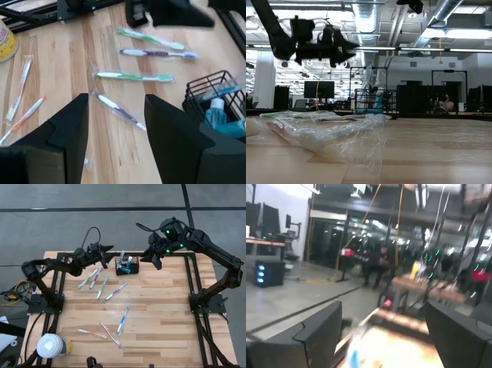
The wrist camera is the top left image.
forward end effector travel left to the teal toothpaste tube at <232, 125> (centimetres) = 20.1
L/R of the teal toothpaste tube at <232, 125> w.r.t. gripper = right
